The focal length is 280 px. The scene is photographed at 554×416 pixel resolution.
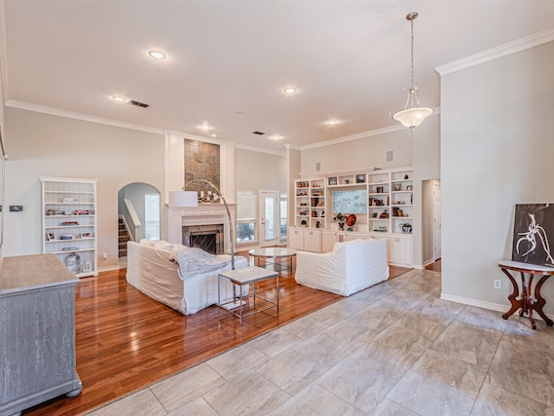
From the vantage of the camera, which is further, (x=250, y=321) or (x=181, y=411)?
(x=250, y=321)

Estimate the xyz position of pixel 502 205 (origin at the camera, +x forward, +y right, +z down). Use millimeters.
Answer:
(3642, 2951, -37)

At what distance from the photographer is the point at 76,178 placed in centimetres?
580

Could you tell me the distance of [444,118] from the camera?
4.10 metres

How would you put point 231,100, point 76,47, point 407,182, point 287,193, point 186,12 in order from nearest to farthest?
point 186,12, point 76,47, point 231,100, point 407,182, point 287,193

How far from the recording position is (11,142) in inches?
203

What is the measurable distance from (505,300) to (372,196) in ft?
13.1

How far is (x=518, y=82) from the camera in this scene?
3535 mm

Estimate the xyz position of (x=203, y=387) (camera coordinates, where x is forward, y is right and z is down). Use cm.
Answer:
(227, -60, 145)

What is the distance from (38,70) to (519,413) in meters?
6.47

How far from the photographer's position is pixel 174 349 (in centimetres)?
288

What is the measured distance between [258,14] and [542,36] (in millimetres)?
3370

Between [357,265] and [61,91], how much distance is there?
5.74m

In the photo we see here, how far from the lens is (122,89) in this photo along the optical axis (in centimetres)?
464

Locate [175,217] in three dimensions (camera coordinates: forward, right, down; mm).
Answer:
(7143, -2577, 249)

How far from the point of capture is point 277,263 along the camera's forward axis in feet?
21.6

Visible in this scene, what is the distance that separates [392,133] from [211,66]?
4.85 metres

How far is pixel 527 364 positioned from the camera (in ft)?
8.26

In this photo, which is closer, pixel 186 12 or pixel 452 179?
pixel 186 12

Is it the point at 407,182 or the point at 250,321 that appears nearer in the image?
the point at 250,321

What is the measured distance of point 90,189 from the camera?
5.93 m

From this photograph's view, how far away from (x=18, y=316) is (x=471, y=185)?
5022 mm

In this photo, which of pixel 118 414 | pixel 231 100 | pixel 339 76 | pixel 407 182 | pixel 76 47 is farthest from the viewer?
pixel 407 182
